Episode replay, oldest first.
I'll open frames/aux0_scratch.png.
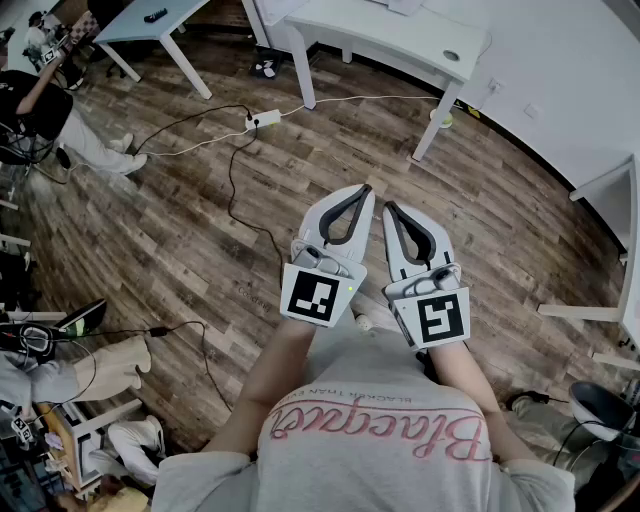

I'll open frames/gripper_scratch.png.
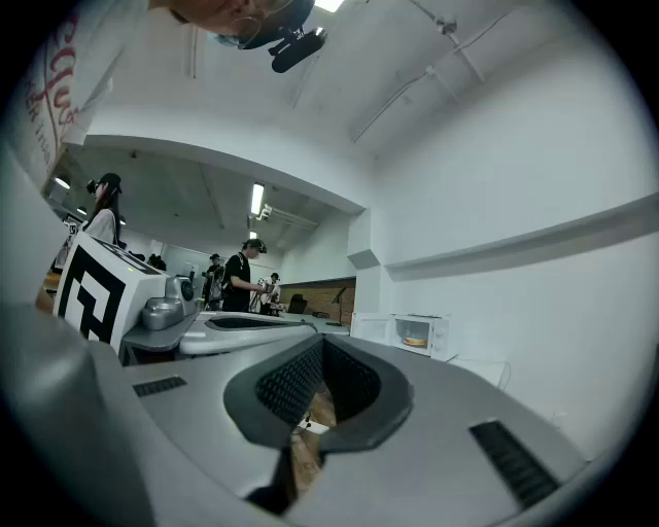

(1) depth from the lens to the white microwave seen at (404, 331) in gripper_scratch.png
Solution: 1.16 meters.
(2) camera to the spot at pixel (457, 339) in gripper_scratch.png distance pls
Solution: It's about 0.79 meters away.
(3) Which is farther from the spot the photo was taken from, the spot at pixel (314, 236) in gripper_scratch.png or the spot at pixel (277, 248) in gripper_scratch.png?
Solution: The farther one is the spot at pixel (277, 248) in gripper_scratch.png.
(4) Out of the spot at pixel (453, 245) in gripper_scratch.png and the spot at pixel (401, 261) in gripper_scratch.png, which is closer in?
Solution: The spot at pixel (453, 245) in gripper_scratch.png, it seems.
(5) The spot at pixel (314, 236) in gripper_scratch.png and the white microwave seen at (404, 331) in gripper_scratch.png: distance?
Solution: 3.15 meters or so.
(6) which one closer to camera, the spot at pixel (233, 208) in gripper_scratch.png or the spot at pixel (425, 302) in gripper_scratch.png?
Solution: The closer one is the spot at pixel (425, 302) in gripper_scratch.png.
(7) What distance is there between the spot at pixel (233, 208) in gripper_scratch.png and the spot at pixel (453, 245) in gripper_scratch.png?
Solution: My estimate is 5.39 meters.
